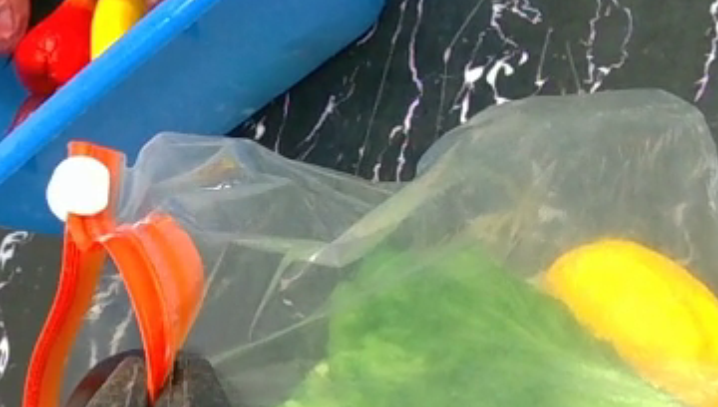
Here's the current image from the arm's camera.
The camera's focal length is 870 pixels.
Prompt: From the camera, how far is pixel x=715, y=202?
a: 37 centimeters b: 59 centimeters
Response: a

Prompt: Is pixel x=160, y=396 less than 30 centimeters from the camera?
a: No b: Yes
Response: b

Prompt: Distance, pixel x=715, y=202 to pixel x=160, y=396?
a: 113 centimeters b: 58 centimeters c: 15 centimeters d: 30 centimeters
Response: d

Prompt: Determine the distance from pixel x=441, y=48 to pixel x=272, y=88.
a: 5 centimeters b: 25 centimeters c: 15 centimeters d: 9 centimeters
Response: d

Prompt: What is the depth value of pixel x=150, y=122?
a: 28 centimeters b: 44 centimeters
Response: b

Prompt: Which lies at a shorter distance from the camera: pixel x=681, y=330 or pixel x=441, y=48?
a: pixel x=441, y=48 b: pixel x=681, y=330
Response: b

Prompt: How far is pixel x=272, y=88 from me, looking through this camera?
a: 25 centimeters b: 48 centimeters c: 171 centimeters d: 90 centimeters
Response: b

Prompt: What distance separates pixel x=707, y=166 from the camera?
a: 38 centimeters b: 63 centimeters
Response: a

